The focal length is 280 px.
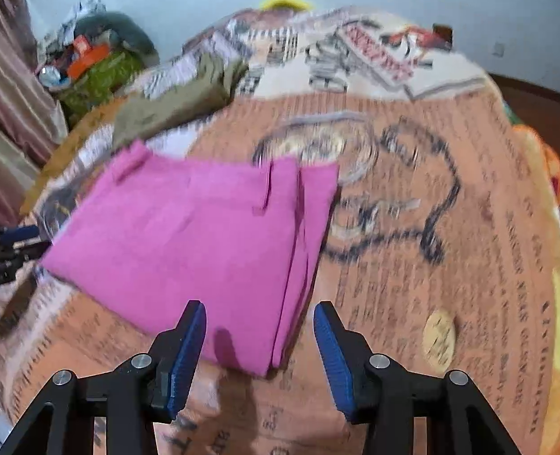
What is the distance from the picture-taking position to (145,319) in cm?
14.7

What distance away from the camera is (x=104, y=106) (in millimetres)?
842

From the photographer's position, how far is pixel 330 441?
10.5 centimetres

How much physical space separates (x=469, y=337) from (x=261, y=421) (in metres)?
0.150

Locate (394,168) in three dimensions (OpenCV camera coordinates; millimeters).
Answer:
(110, -57, 245)

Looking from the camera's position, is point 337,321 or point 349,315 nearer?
point 337,321

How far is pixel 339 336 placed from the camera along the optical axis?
89mm

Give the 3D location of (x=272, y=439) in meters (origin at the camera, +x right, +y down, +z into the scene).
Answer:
(-0.001, 0.103, 0.106)

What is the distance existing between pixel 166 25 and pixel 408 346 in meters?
1.900

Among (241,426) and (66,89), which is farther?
(66,89)

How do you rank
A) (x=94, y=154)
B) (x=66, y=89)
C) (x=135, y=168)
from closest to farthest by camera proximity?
1. (x=135, y=168)
2. (x=94, y=154)
3. (x=66, y=89)

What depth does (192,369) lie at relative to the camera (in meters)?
0.081

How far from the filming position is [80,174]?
44.0cm

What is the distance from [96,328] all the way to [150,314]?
1.87 inches

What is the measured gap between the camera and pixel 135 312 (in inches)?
5.95

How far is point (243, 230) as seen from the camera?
190 mm

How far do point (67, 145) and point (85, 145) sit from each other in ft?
1.447

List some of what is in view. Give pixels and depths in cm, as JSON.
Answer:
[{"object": "bed", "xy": [468, 214], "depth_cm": 21.2}]
